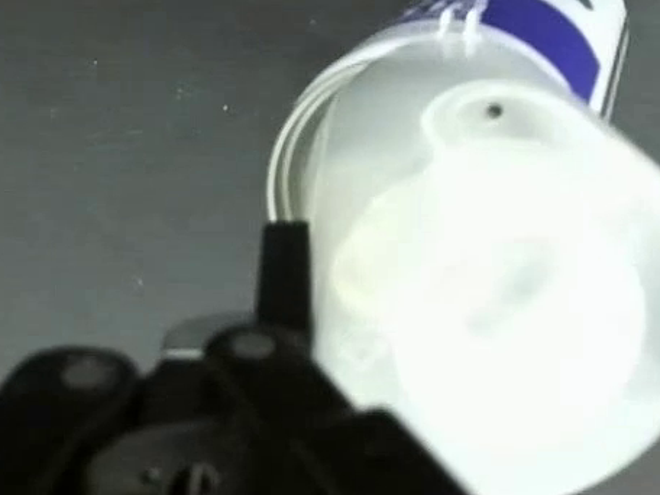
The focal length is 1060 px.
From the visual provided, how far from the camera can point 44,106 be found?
423mm

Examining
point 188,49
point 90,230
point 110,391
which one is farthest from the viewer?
point 90,230

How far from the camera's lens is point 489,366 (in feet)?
0.495

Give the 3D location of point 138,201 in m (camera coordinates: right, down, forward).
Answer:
(-0.078, -0.019, 0.428)

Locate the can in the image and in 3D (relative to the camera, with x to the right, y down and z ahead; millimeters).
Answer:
(537, 23), at (45, -49, 228)

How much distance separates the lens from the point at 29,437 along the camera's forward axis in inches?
4.09

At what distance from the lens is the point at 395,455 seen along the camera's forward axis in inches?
3.83

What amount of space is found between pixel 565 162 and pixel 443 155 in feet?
0.056

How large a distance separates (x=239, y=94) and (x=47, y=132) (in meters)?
0.089

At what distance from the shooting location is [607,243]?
0.485 feet

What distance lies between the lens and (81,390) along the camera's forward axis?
11.1cm

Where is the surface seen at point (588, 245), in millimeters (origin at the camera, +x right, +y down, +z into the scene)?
(36, 0, 148)

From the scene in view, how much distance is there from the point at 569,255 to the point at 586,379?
1.8 centimetres

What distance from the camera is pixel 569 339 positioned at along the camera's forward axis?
0.150 meters

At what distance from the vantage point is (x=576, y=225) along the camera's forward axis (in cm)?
14.7

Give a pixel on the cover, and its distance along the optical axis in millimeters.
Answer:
(507,269), 148 millimeters

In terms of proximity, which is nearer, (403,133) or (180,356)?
(180,356)

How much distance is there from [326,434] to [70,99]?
34.2cm

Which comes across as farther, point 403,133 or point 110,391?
point 403,133
